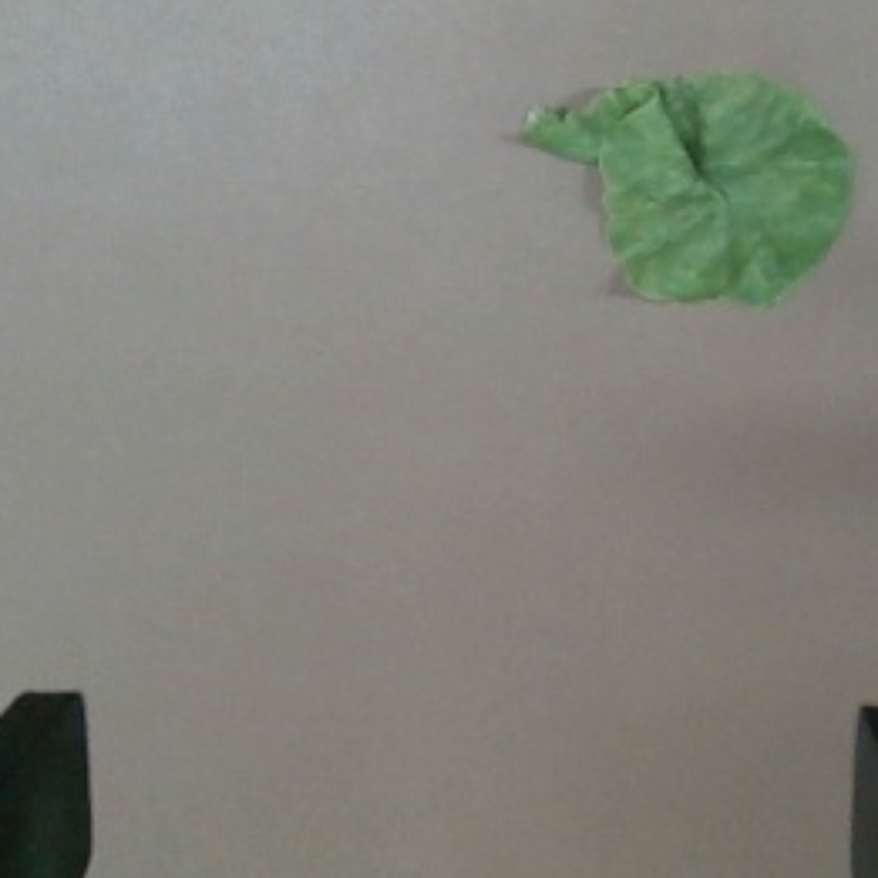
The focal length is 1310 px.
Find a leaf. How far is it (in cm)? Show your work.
Pixel: (728, 176)
Edges: (687, 79), (687, 301)
Apparent size = 301 − 79 = 222 px
True size ≈ 10.0 cm
Depth = focal length × true size / apparent size = 1310 × 10.0 / 222 = 59.0 cm
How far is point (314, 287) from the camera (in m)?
0.602
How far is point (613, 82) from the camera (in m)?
0.587
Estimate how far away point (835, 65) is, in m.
0.583
